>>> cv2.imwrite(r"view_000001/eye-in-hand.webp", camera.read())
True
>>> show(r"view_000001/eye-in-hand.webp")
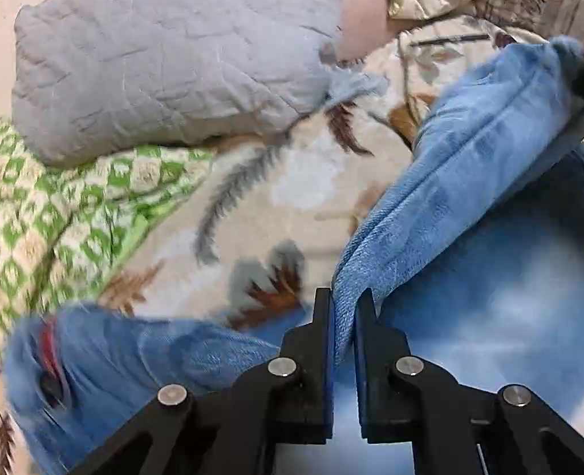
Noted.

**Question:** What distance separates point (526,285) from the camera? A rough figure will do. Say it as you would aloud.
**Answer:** Twenty centimetres.

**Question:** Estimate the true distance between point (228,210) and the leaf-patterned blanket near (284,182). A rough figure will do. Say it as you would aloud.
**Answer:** Eight centimetres.

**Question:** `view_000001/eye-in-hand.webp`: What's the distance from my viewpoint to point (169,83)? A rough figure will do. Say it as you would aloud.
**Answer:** Forty-one centimetres.

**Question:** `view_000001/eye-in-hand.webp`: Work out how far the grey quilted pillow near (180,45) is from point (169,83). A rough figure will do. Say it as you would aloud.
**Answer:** Six centimetres.

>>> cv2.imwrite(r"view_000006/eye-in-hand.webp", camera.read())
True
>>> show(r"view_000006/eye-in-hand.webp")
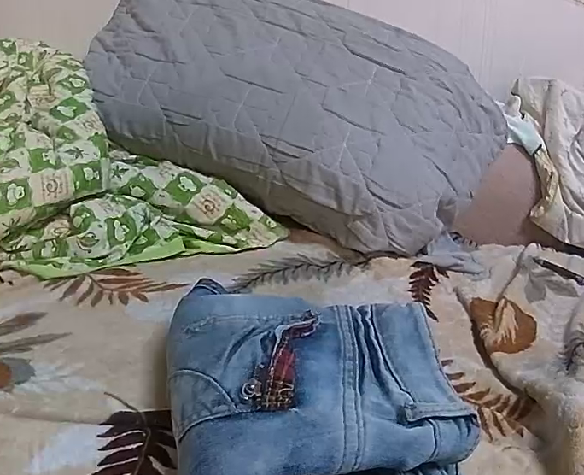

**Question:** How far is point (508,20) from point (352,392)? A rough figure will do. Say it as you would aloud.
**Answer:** One hundred four centimetres.

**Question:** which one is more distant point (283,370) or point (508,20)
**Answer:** Point (508,20).

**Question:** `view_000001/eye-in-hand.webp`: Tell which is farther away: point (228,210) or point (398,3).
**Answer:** Point (398,3).

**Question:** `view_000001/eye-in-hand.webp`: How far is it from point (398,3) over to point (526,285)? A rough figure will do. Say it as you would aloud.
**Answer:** Sixty-one centimetres.

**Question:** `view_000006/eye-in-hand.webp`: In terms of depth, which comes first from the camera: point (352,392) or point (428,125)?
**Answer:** Point (352,392).

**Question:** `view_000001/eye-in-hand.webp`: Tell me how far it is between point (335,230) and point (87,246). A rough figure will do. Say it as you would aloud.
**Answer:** Thirty-two centimetres.

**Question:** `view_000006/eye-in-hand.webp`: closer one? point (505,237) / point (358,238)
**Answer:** Point (358,238).

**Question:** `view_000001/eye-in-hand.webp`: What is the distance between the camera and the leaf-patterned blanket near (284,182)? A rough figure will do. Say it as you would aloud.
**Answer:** Forty-two centimetres.

